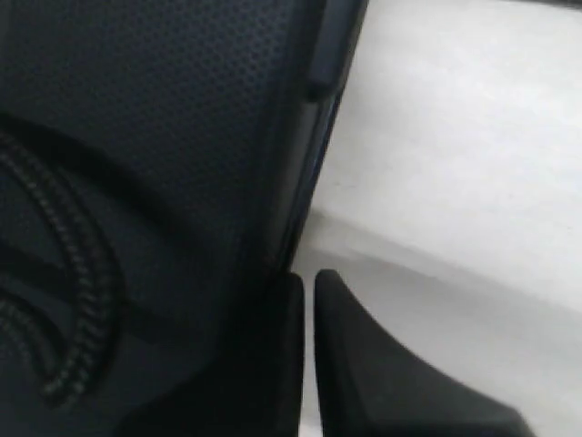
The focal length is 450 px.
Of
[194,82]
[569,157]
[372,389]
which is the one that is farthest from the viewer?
[569,157]

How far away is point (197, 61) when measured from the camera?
0.089 metres

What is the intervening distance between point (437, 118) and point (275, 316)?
8.2 centimetres

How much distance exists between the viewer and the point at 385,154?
5.52 inches

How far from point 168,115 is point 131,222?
2.6cm

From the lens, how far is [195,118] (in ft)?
0.301

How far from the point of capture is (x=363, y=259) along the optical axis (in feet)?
0.485

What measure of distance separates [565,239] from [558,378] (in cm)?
4.6

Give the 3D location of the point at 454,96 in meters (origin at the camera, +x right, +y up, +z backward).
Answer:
(0.049, 0.030, -0.135)

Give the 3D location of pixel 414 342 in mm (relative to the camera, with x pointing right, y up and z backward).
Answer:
(41, -49, -150)

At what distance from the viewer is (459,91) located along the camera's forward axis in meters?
0.135

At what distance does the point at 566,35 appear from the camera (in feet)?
0.422

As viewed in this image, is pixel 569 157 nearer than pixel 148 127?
No

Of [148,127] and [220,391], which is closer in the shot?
[220,391]

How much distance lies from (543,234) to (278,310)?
0.306 ft

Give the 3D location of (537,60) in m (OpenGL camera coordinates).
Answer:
(0.072, 0.039, -0.131)

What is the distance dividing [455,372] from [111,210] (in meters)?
0.120

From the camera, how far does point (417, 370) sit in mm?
69

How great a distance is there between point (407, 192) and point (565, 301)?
5.9cm

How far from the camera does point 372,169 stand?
0.465 ft

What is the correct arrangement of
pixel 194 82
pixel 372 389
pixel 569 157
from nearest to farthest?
1. pixel 372 389
2. pixel 194 82
3. pixel 569 157

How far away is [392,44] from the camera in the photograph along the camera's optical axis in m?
0.135

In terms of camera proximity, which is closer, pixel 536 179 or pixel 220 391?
pixel 220 391
